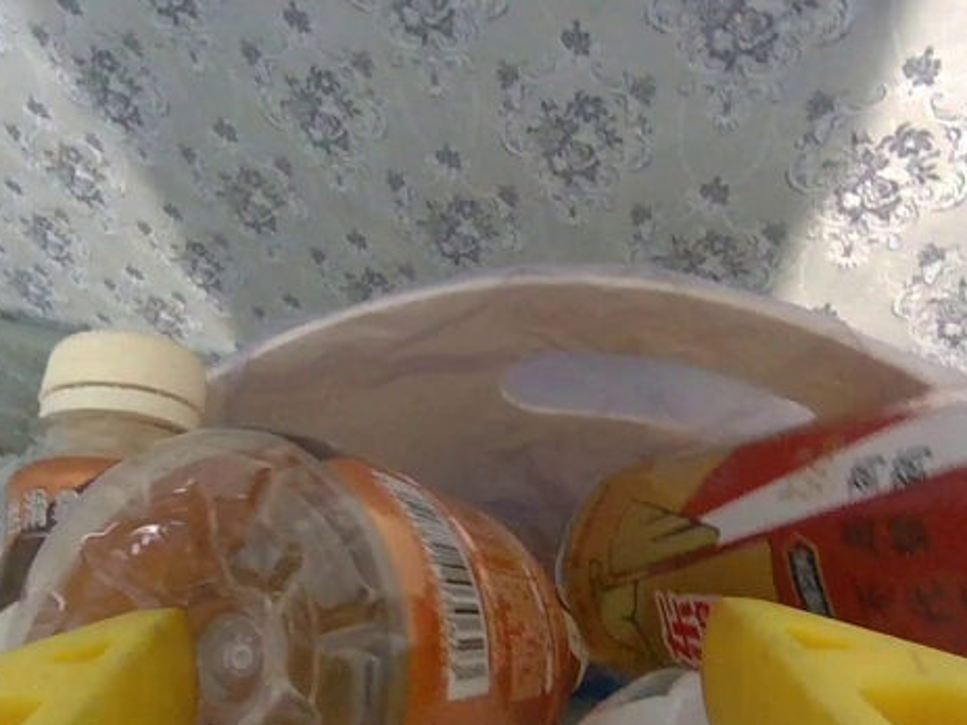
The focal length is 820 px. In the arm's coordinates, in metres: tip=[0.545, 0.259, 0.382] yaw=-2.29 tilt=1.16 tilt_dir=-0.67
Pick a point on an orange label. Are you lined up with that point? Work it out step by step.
Orange label: at (519, 613)
Spot straight below the gripper: (464, 684)
Gap right in the image ≈ 0.007 m
Gap up in the image ≈ 0.016 m
Image right, in the arm's axes = (cos(yaw), sin(yaw)) = (cos(-2.29), sin(-2.29)) = (-0.659, -0.752)
Image up, in the arm's axes = (-sin(yaw), cos(yaw)) = (0.752, -0.659)
Move = gap right × image right + gap up × image up = 0.007 × (-0.659, -0.752) + 0.016 × (0.752, -0.659) = (0.007, -0.016) m
Target = tip + move = (0.545, 0.259) + (0.007, -0.016) = (0.552, 0.243) m
Distance to move = √(0.007² + (-0.016)²) = 0.017 m
Lined up (within 0.02 m)? 0.017 < 0.02, so yes
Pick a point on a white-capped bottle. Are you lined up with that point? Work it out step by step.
White-capped bottle: at (115, 387)
Spot straight below the gripper: (464, 684)
Gap right in the image ≈ -0.065 m
Gap up in the image ≈ 0.060 m
Image right, in the arm's axes = (cos(yaw), sin(yaw)) = (cos(-2.29), sin(-2.29)) = (-0.659, -0.752)
Image up, in the arm's axes = (-sin(yaw), cos(yaw)) = (0.752, -0.659)
Move = gap right × image right + gap up × image up = -0.065 × (-0.659, -0.752) + 0.060 × (0.752, -0.659) = (0.088, 0.009) m
Target = tip + move = (0.545, 0.259) + (0.088, 0.009) = (0.633, 0.268) m
Distance to move = √(0.088² + 0.009²) = 0.088 m
Lined up (within 0.02 m)? 0.088 ≥ 0.02, so no
